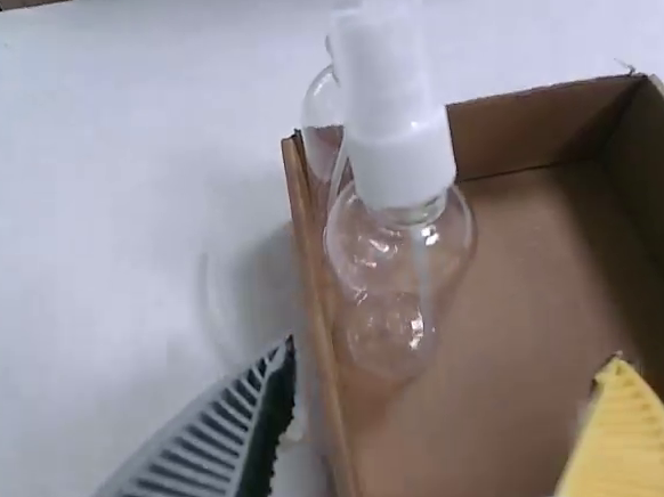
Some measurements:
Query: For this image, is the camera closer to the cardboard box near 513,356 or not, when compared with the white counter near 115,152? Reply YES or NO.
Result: YES
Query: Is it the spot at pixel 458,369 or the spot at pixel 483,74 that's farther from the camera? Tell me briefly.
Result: The spot at pixel 483,74 sits farther back.
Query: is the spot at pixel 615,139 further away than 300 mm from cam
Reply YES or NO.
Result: NO
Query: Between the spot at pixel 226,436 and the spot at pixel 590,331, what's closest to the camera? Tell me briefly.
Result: The spot at pixel 226,436 is closest.
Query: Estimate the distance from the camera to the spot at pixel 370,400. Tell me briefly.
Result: 197 mm, roughly.
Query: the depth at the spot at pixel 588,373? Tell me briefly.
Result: Approximately 201 mm.
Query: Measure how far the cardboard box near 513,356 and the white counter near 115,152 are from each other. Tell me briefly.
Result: 205 mm or so.
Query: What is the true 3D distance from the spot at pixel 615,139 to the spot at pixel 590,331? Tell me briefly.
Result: Looks like 85 mm.
